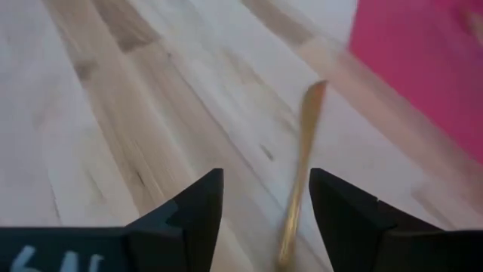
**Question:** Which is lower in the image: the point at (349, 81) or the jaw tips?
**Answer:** The jaw tips

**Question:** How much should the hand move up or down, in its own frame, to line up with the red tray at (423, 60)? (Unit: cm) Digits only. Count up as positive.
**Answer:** 4.4

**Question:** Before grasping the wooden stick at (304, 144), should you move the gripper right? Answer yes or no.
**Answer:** Yes

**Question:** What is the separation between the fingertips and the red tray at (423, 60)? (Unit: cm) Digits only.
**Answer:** 20.4

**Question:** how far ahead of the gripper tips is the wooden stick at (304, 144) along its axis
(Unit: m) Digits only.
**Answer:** 0.071

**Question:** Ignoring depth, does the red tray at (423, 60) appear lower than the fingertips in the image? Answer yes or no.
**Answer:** No

